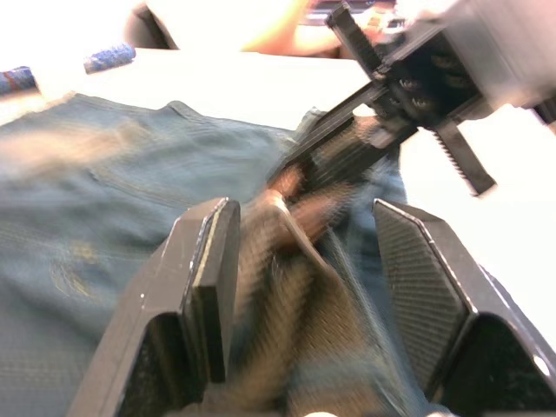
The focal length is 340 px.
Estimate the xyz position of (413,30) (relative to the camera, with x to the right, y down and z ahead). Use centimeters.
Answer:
(5.9, -7.6, 14.6)

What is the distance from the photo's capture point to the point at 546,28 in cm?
10.8

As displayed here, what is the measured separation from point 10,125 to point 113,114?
130 millimetres

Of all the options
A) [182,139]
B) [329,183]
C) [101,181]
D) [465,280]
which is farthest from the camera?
[182,139]

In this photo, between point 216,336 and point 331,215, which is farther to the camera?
point 331,215

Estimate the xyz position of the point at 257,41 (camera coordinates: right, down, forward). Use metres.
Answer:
(-0.048, -0.393, 0.806)

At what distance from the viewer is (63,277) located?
0.21 meters

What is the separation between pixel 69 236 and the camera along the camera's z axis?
0.24 meters

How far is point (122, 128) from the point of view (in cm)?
40.7

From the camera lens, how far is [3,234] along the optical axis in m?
0.24

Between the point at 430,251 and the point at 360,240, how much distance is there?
0.441 feet

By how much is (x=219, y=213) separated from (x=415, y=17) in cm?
13.1

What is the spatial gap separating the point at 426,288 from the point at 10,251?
26.5cm

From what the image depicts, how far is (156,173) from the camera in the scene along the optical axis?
317 mm

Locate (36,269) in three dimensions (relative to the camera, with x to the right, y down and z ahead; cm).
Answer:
(-15.4, 4.1, 21.4)

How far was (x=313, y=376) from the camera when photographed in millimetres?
132

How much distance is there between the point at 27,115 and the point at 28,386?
42.8 cm

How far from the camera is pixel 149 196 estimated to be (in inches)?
11.15

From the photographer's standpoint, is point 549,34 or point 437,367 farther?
point 549,34

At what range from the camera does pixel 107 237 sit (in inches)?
9.29

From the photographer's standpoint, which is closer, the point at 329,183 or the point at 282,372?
the point at 282,372

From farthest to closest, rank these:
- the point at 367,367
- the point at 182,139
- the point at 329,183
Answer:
the point at 182,139
the point at 329,183
the point at 367,367

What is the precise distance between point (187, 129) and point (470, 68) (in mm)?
327
